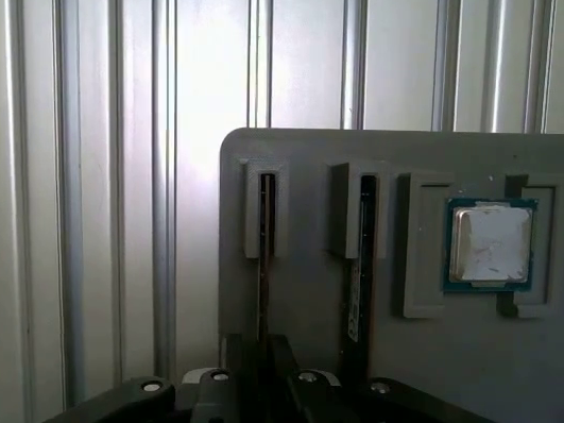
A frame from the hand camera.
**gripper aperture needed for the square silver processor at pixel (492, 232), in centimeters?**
3.2 centimeters

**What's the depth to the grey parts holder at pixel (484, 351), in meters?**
0.177 meters

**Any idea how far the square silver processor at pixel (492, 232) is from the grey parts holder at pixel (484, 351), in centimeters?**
5.4 centimeters

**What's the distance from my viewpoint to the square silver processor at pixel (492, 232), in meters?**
0.160 meters

